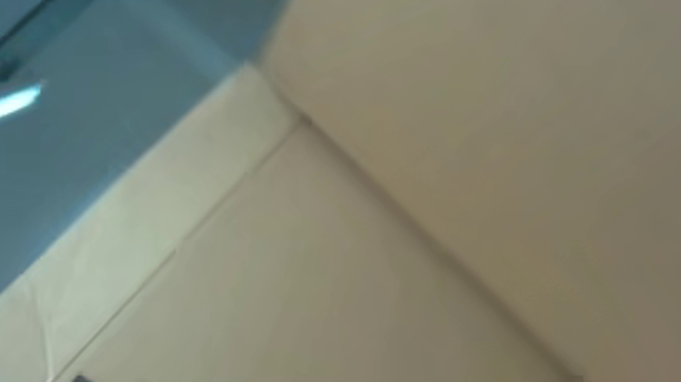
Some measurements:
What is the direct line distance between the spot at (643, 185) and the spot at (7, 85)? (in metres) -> 3.726 m
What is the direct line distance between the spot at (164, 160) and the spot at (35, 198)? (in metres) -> 3.118 m
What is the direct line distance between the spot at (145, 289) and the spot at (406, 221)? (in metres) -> 0.460 m
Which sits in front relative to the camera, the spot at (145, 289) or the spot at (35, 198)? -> The spot at (145, 289)
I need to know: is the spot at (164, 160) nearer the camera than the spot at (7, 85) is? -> Yes
